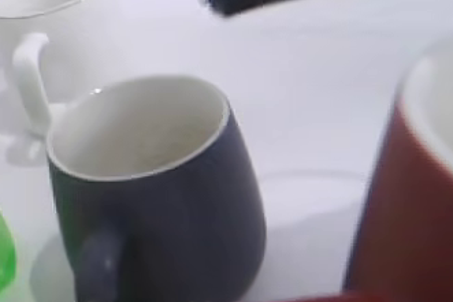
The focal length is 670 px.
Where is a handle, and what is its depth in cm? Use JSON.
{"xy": [26, 75], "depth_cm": 38.9}
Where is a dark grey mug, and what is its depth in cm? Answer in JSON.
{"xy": [196, 197], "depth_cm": 25.3}
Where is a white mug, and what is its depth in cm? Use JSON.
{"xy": [56, 19], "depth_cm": 40.0}
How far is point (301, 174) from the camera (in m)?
0.36
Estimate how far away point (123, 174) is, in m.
0.31
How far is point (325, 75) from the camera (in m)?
0.43
